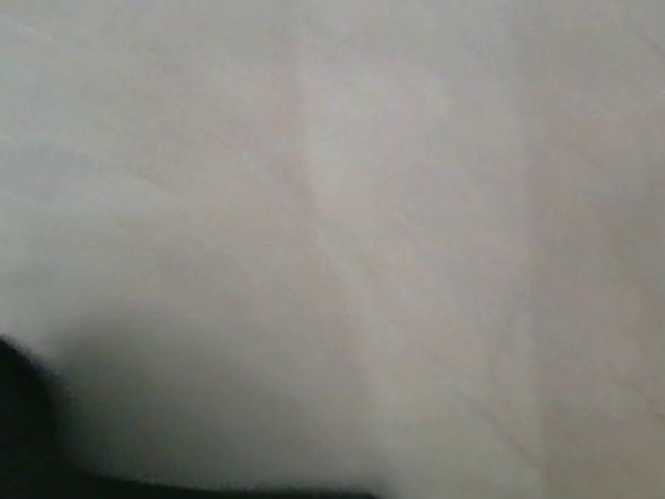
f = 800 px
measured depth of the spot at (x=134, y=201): 4.7in
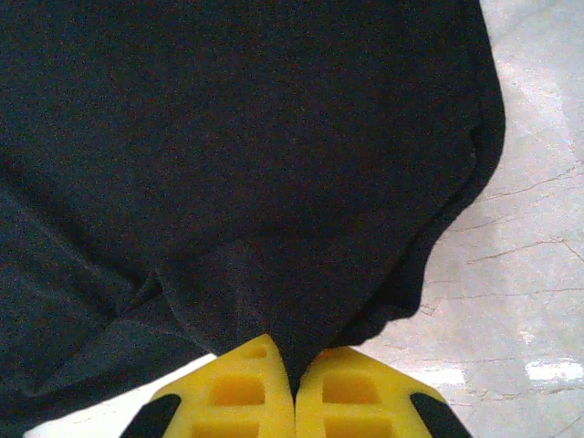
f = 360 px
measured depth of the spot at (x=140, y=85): 8.9in
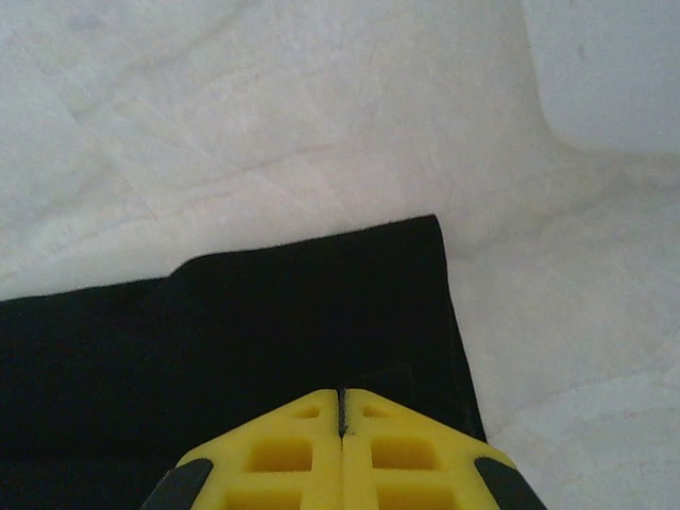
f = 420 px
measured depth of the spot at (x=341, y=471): 2.4in
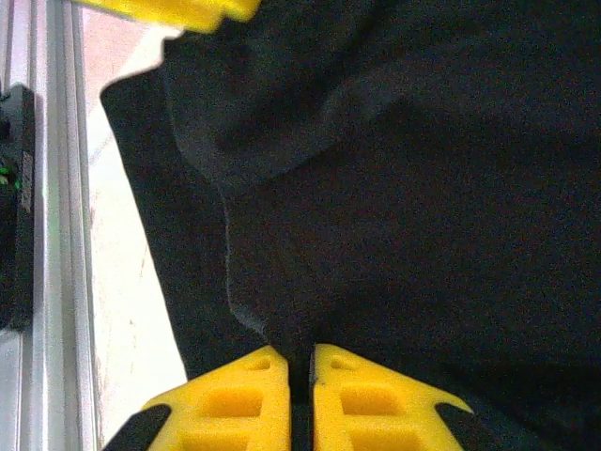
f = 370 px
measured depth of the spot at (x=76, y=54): 11.7in
